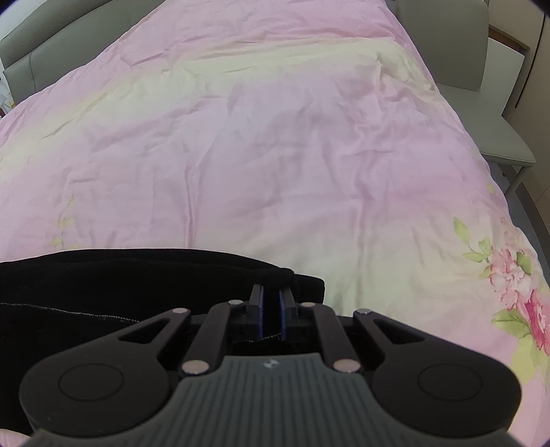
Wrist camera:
Q1. Is the pink bedspread @ (275, 155) more in the foreground than the pants @ (103, 285)? Answer in JSON.
A1. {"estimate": false}

Q2. Estimate the distance between the camera and the point at (69, 100). (in mm) Answer in JSON.
A2. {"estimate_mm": 468}

Q3. Compute the depth of the point at (242, 393) in camera coordinates. (in mm) Answer in JSON.
A3. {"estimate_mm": 47}

Q4. Which one is more in the foreground, the point at (346, 221) or the point at (302, 39)? Answer in JSON.
A4. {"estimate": "point at (346, 221)"}

